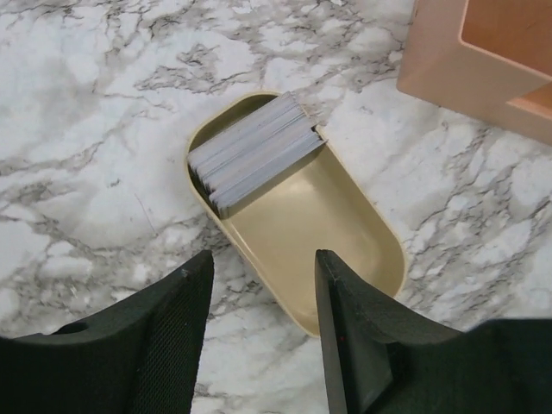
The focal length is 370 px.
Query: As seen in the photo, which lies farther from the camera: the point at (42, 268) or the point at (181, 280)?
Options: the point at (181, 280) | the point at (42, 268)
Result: the point at (42, 268)
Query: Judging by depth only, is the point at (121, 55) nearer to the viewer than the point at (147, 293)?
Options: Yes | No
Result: No
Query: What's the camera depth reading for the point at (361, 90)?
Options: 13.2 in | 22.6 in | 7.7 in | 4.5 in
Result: 13.2 in
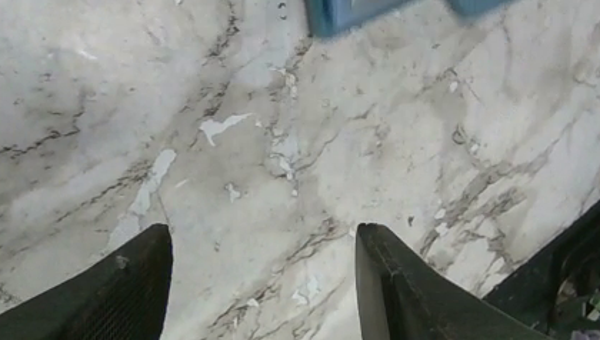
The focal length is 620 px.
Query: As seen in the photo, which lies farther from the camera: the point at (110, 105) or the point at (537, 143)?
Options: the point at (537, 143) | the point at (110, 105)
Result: the point at (537, 143)
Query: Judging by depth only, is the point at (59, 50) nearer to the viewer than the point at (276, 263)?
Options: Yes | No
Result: Yes
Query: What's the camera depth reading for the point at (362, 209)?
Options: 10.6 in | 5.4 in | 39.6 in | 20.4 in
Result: 10.6 in
